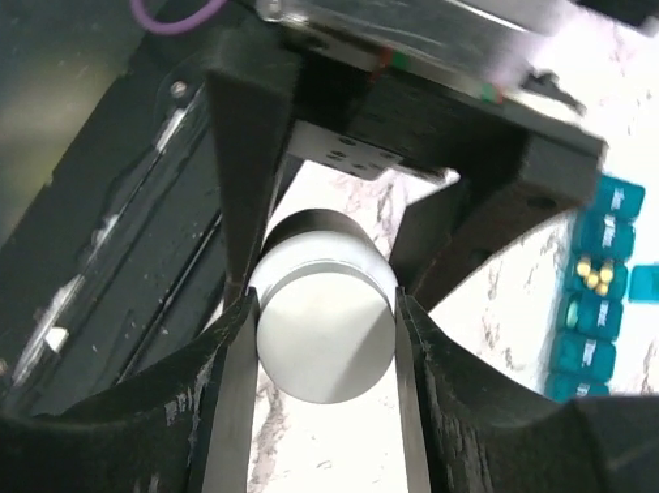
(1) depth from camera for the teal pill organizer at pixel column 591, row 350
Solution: 13.5 inches
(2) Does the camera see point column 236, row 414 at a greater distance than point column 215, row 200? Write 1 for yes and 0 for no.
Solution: 0
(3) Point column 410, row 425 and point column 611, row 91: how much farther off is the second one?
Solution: 11.1 inches
